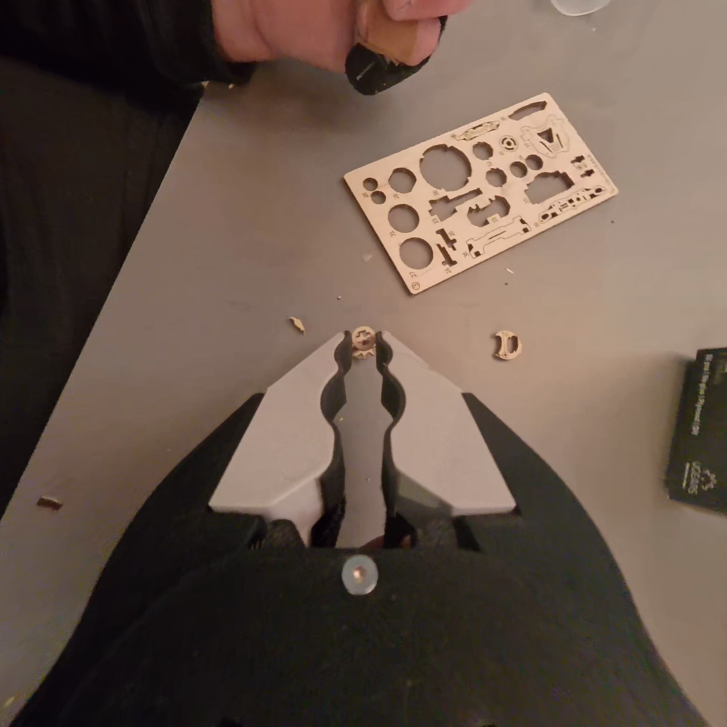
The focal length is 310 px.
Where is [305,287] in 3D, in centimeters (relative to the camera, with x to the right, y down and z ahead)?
(-3.4, -4.5, 18.2)

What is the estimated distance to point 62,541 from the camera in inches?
5.83

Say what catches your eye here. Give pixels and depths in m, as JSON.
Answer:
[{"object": "dark booklet", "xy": [696, 428], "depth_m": 0.171}, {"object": "table", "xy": [236, 275], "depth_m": 0.179}, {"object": "small round wooden washer", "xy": [362, 338], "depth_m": 0.176}, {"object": "punched-out wooden parts sheet", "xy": [480, 192], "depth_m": 0.202}]

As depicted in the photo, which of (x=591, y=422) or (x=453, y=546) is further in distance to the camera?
(x=591, y=422)

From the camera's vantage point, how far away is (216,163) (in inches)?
7.50

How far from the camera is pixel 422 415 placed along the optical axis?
0.283ft

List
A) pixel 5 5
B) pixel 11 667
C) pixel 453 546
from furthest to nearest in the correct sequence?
1. pixel 5 5
2. pixel 11 667
3. pixel 453 546

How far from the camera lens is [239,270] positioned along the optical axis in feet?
0.591

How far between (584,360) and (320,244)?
0.584ft

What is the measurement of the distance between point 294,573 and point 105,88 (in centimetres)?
29.6

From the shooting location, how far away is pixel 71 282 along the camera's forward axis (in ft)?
0.563

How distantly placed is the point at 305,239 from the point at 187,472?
6.10 inches

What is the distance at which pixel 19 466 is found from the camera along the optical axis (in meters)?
0.154

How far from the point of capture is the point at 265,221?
187 mm

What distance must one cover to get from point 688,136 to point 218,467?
36.9 cm

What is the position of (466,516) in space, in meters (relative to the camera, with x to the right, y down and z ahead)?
(0.021, 0.031, 0.062)

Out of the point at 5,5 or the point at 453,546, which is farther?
the point at 5,5

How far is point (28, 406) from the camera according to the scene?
159mm
